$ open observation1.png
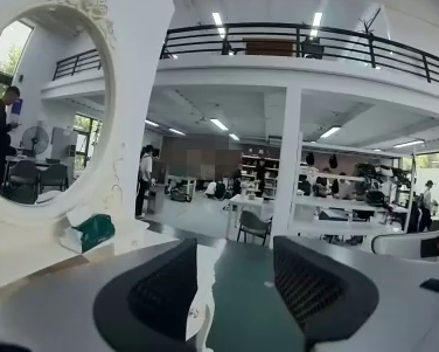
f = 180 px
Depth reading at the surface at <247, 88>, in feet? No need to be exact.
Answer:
8
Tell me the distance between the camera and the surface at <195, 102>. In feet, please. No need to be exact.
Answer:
13
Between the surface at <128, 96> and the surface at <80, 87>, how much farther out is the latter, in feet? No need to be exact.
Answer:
8
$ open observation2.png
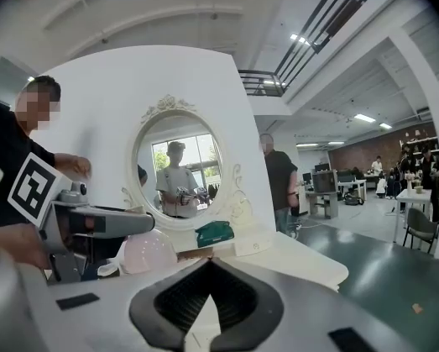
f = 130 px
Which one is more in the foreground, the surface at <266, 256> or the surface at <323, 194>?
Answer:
surface at <266, 256>
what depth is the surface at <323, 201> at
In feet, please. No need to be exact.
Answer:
9
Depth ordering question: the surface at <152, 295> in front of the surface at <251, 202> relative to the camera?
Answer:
Yes
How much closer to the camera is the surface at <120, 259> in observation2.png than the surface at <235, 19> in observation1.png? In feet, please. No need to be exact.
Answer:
11
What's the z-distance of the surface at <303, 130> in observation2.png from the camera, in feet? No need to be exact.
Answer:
12
